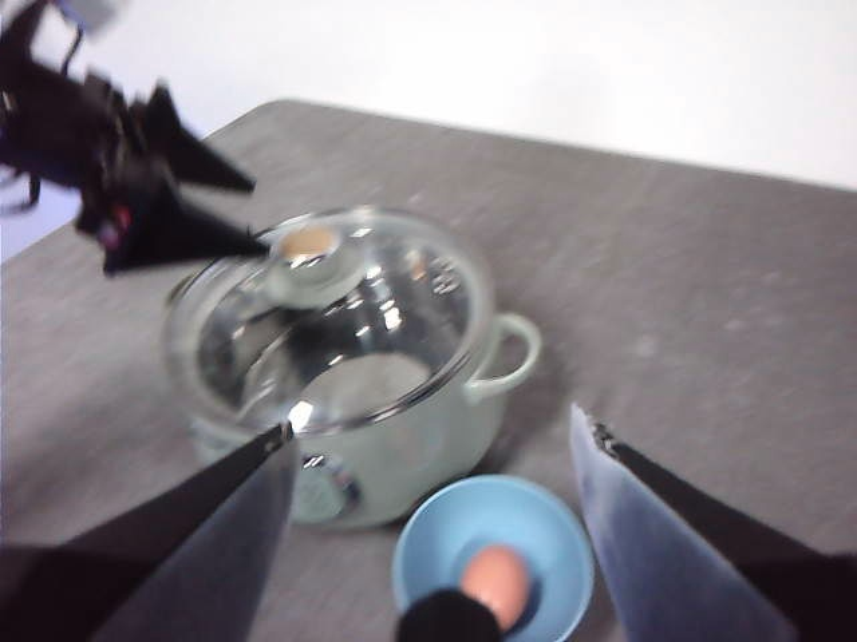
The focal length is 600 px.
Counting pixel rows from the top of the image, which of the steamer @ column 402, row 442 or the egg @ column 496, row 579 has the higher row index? the egg
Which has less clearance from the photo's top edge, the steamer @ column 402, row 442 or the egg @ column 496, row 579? the steamer
